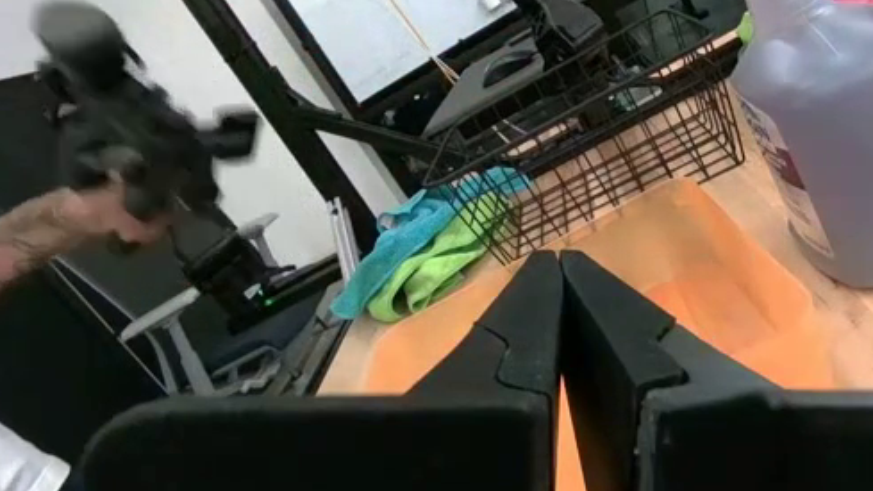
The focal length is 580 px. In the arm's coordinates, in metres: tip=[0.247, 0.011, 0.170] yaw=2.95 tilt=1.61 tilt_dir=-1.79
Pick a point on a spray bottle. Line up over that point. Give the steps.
Spray bottle: at (838, 84)
Going straight down, the gripper lands: below the image
Gap right in the image ≈ 0.126 m
Gap up in the image ≈ 0.162 m
Image right, in the arm's axes = (cos(yaw), sin(yaw)) = (cos(2.95), sin(2.95)) = (-0.982, 0.190)
Image up, in the arm's axes = (-sin(yaw), cos(yaw)) = (-0.190, -0.982)
Move = gap right × image right + gap up × image up = 0.126 × (-0.982, 0.190) + 0.162 × (-0.190, -0.982) = (-0.155, -0.135) m
New position = tip + move = (0.247, 0.011) + (-0.155, -0.135) = (0.092, -0.124) m
Length of the move = √((-0.155)² + (-0.135)²) = 0.206 m
Lined up to begin with (within 0.02 m)? 0.206 ≥ 0.02, so no
